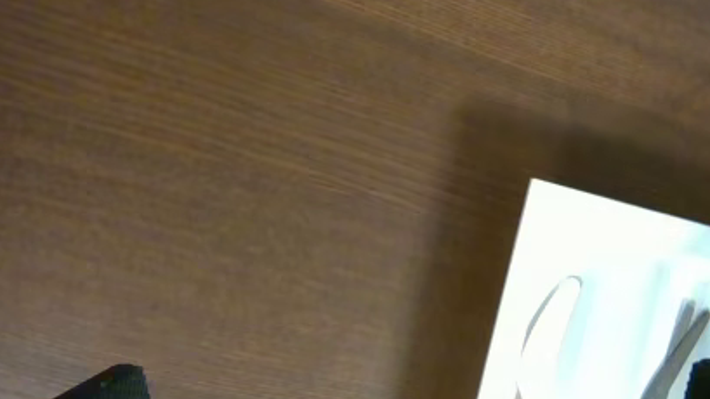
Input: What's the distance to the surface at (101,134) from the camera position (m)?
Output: 0.322 meters
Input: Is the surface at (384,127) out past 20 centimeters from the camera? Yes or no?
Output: Yes
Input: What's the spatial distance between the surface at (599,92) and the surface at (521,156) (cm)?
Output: 6.8 centimeters
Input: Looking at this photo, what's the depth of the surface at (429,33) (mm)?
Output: 336 millimeters
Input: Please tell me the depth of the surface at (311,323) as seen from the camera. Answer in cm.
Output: 33.5 centimeters
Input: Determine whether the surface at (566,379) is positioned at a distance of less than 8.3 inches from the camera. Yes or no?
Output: No
